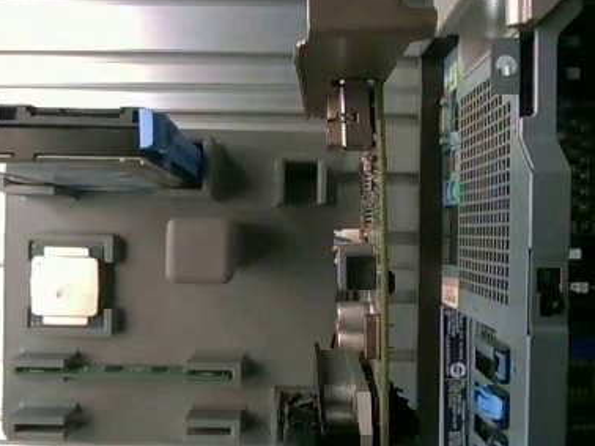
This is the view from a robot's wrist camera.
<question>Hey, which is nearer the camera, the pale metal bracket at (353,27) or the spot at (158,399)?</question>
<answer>The pale metal bracket at (353,27).</answer>
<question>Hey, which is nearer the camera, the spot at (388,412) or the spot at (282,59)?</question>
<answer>The spot at (388,412).</answer>
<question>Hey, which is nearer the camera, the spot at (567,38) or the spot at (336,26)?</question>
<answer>The spot at (336,26).</answer>
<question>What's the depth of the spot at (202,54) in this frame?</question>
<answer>42.5 centimetres.</answer>
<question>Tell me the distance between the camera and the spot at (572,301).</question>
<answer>39.9 centimetres.</answer>
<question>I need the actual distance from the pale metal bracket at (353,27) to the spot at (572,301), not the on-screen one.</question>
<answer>33.8 centimetres.</answer>
